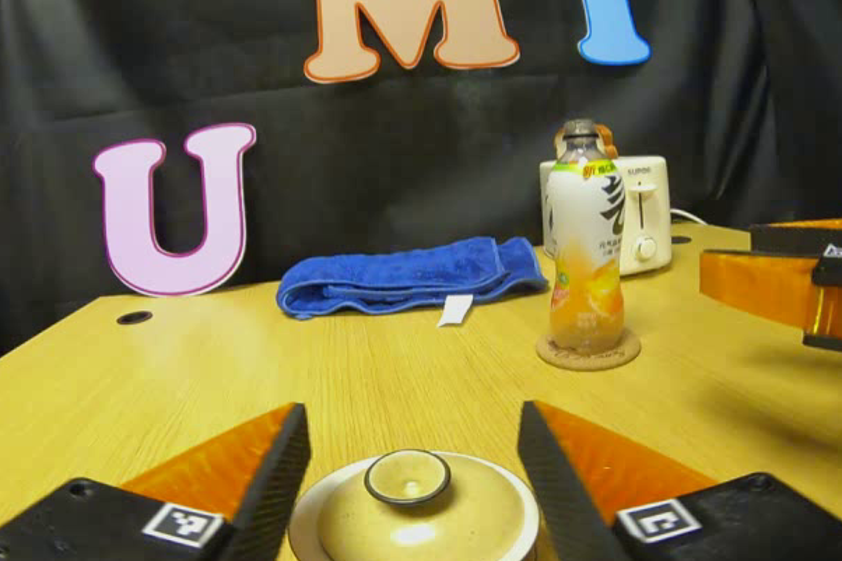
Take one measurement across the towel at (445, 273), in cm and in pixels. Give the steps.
Physical size ≈ 35.4 cm
Edges: (278, 294), (536, 262)
Apparent size = √((536 − 278)² + (294 − 262)²) = 260 px
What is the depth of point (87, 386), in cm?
31.4
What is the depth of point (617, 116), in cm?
71.3
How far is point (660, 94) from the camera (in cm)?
68.7
